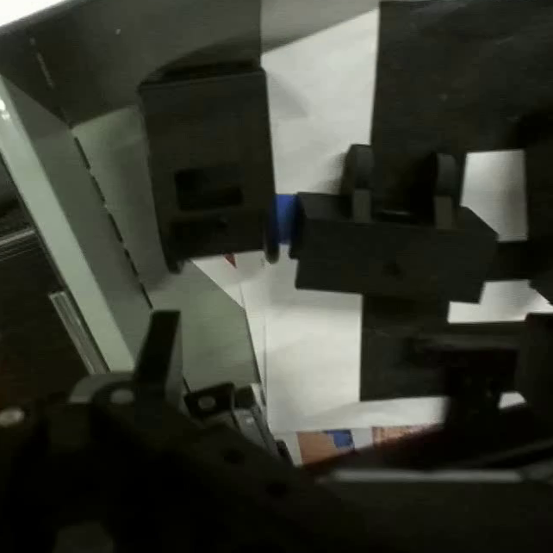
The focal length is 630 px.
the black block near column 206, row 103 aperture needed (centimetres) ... 4.3
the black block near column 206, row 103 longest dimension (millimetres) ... 69
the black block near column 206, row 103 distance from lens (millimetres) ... 217
